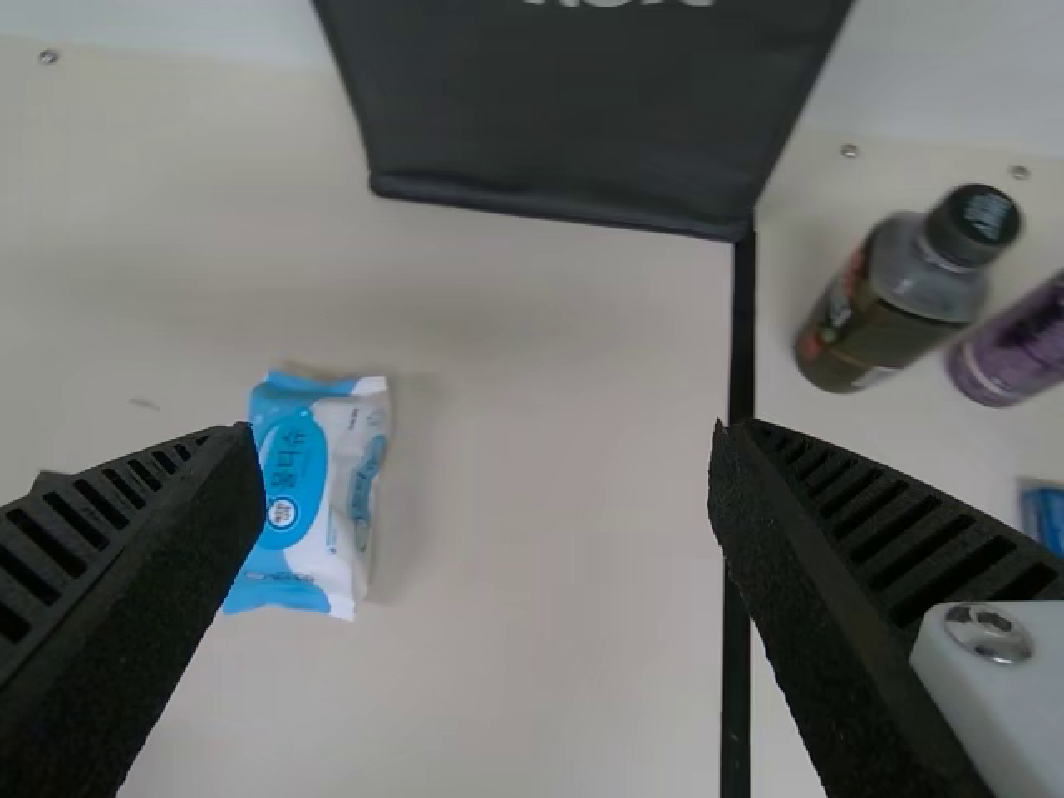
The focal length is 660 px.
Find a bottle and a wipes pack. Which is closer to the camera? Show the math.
Bottle: pixel (910, 290), depth ≈ 35.0 cm
Wipes pack: pixel (320, 431), depth ≈ 38.8 cm
Comparison: 35.0 < 38.8
Answer: bottle
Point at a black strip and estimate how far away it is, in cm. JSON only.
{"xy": [743, 261], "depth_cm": 50.0}
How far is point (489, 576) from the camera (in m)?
0.41
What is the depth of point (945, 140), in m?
0.55
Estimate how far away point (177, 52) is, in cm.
56.4
